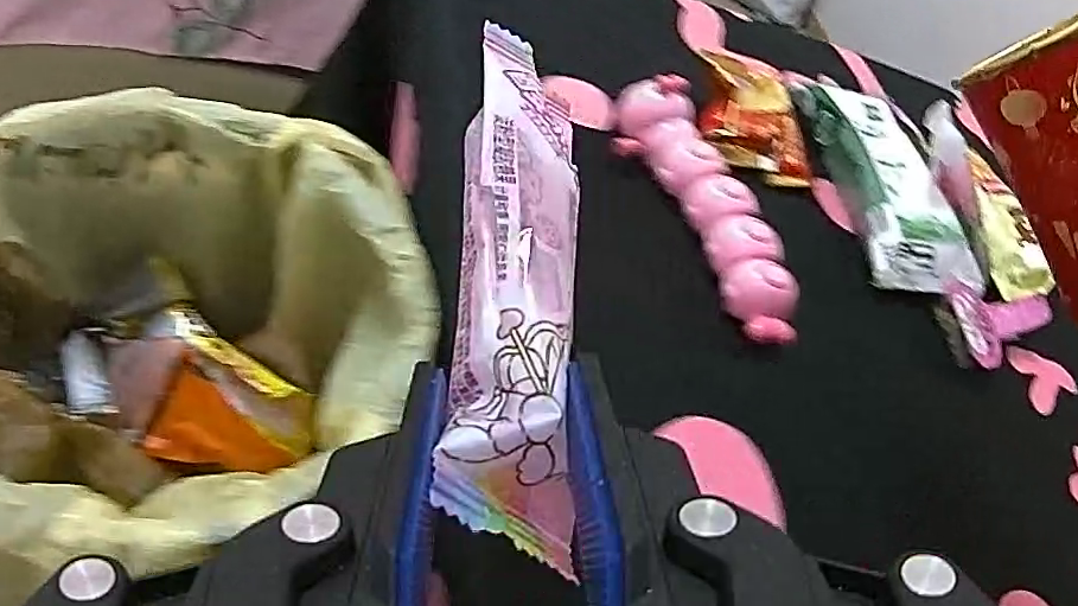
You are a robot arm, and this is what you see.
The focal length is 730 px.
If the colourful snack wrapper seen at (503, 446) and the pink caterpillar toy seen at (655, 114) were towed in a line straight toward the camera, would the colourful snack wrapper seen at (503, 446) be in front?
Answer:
yes
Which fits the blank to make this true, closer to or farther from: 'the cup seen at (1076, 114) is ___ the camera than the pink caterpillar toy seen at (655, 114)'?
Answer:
closer to
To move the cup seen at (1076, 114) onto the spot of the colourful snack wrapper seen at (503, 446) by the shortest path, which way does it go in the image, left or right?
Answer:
left
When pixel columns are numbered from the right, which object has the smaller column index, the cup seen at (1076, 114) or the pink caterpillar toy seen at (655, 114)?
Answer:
the cup
